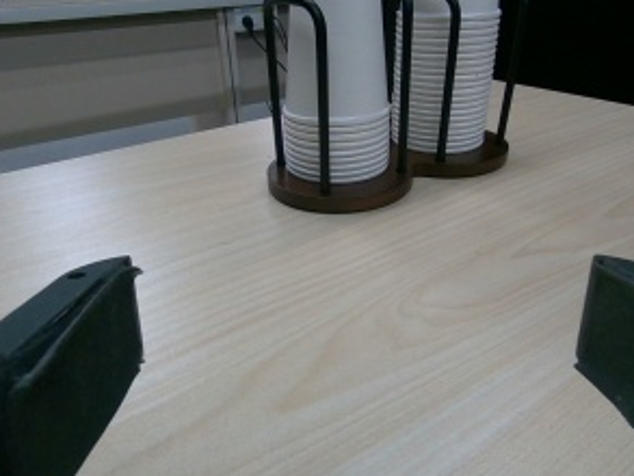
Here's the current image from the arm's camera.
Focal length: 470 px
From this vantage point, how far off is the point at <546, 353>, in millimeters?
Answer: 194mm
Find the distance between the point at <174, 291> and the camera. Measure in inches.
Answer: 9in
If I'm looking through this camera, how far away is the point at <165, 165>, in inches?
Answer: 16in
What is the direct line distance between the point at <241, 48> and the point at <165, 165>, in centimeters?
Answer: 138cm
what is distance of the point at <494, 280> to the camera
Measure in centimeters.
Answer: 24cm
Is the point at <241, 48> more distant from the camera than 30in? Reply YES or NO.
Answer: YES
